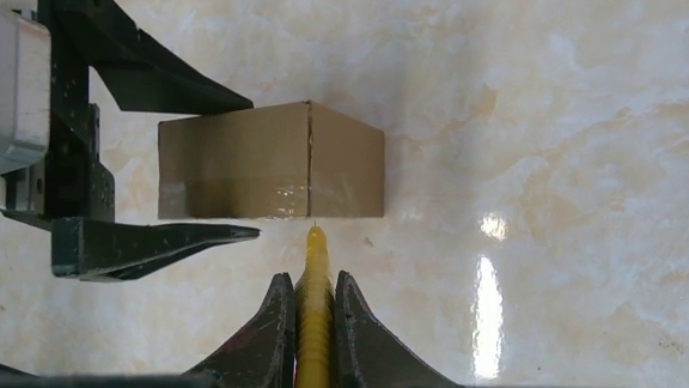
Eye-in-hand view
**Let's figure out how wide the box located at (294, 159) is.
A) 5.9 centimetres B) 4.0 centimetres C) 2.7 centimetres**
A

**wondering how long the box located at (294, 159) is
A) 14.6 centimetres B) 21.2 centimetres**
A

